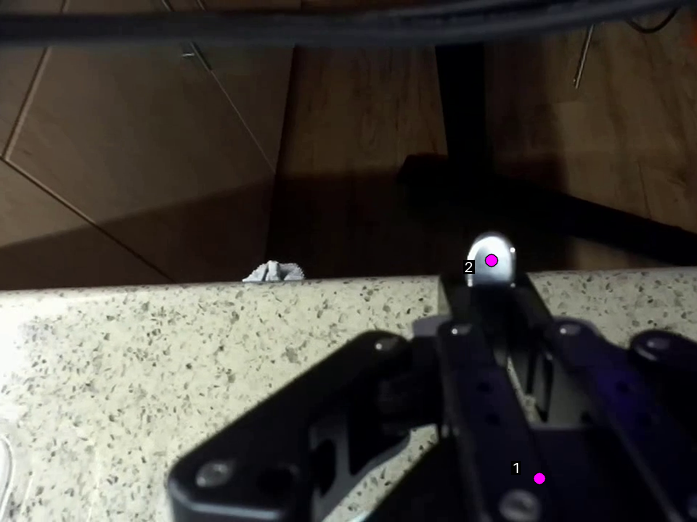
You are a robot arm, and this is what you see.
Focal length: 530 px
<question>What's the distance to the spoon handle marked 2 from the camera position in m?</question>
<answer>0.156 m</answer>
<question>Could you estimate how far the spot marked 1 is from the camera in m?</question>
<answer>0.072 m</answer>
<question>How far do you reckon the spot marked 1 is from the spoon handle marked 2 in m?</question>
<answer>0.092 m</answer>
